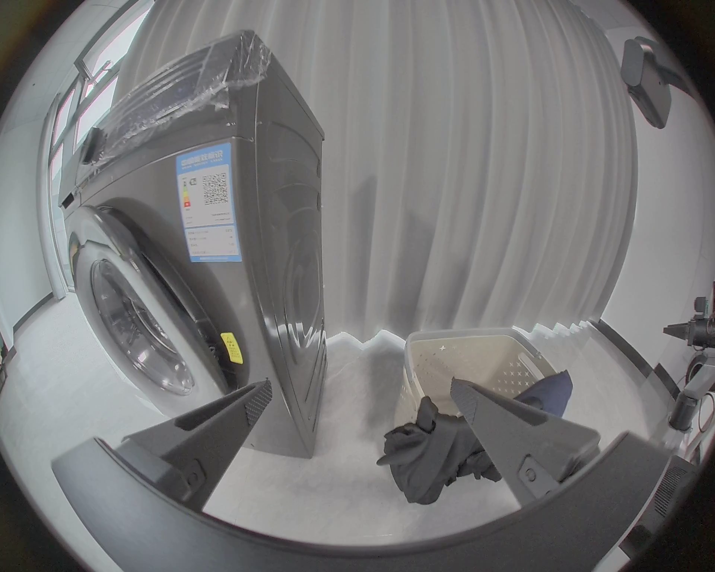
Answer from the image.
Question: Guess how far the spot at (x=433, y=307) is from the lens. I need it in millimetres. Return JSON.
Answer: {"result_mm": 870}

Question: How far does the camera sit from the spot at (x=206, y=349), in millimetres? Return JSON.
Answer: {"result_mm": 189}

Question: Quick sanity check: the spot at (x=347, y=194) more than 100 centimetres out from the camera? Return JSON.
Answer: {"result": false}

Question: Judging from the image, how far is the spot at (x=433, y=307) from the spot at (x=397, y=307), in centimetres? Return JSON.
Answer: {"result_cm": 17.3}

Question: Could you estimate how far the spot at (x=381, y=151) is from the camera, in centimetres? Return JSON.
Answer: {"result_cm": 54.3}

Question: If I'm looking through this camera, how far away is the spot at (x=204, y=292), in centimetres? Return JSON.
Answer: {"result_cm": 18.6}

